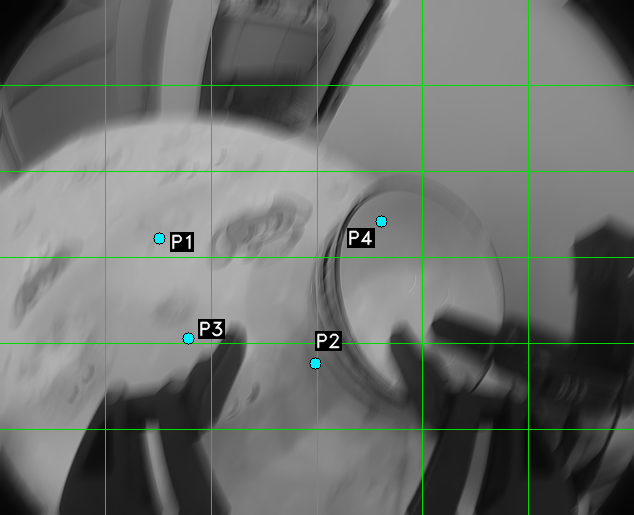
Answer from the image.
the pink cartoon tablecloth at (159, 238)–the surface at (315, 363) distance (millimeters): 145
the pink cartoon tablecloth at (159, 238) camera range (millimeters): 155
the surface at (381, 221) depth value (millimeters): 134
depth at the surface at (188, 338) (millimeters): 133
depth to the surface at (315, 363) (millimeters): 152
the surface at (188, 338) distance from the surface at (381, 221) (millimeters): 138
